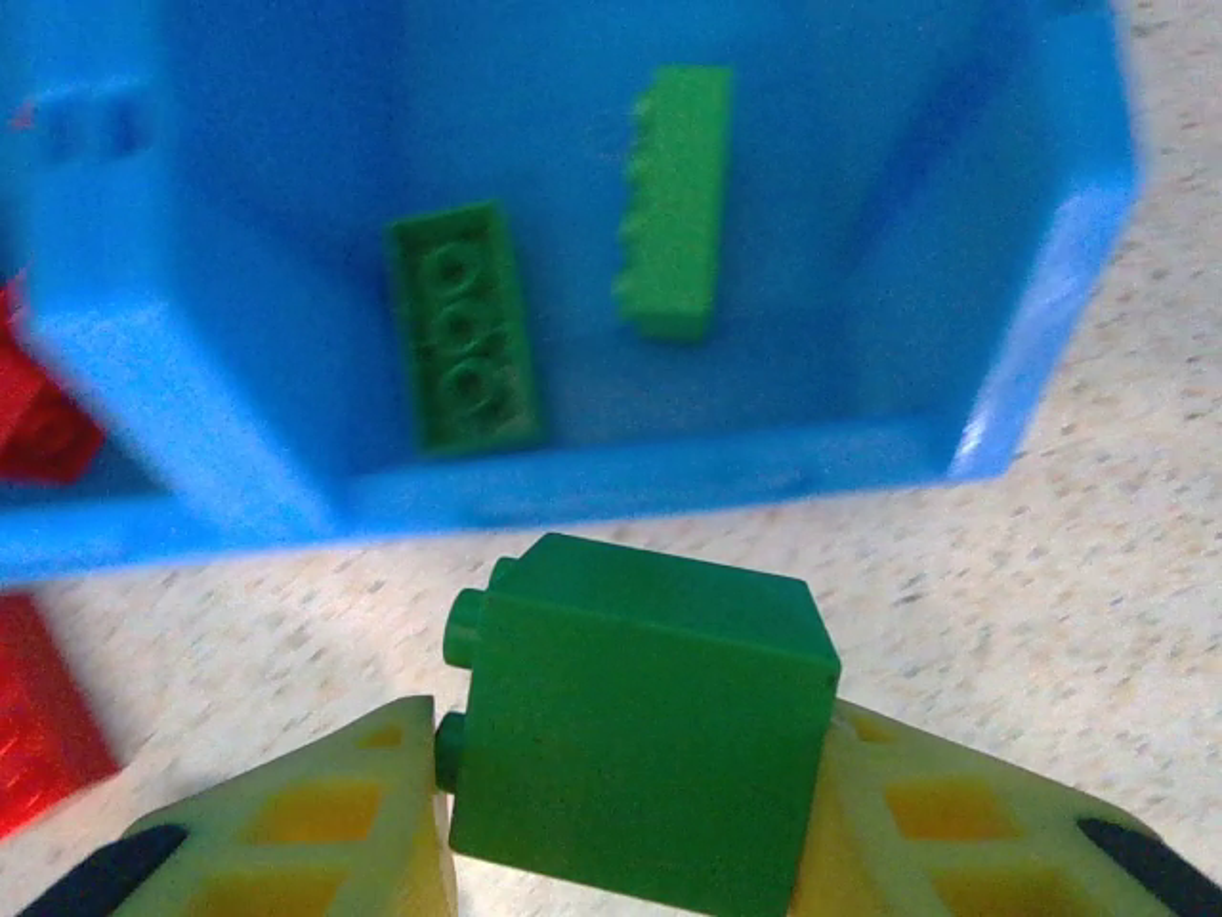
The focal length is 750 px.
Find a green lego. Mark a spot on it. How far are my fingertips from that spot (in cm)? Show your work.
Where the fingertips would meet: at (624, 743), depth ≈ 9.3 cm
Green lego: at (631, 753), depth ≈ 7.8 cm
Ahead = object depth - fingertip depth = 7.8 - 9.3 = -1.5 cm
Right of the fingertips ≈ 0.0 cm
Down from the fingertips ≈ -0.4 cm
Straight-line distance = √(ahead² + right² + down²) = √((-1.5)² + 0.0² + (-0.4)²) = 1.6 cm
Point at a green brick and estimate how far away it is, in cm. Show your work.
Position in the image: (676, 167)
Edge pixels: (632, 197), (723, 205)
Size in the image = √((723 - 632)² + (205 - 197)²) = 91 px
Physical size ≈ 2.3 cm
Depth = focal length · physical size / size in the image = 750 · 2.3 / 91 = 19.0 cm
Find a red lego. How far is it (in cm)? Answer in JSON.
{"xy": [52, 746], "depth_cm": 20.5}
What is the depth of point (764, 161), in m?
0.214
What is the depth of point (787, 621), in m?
0.084
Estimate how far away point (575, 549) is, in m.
0.096
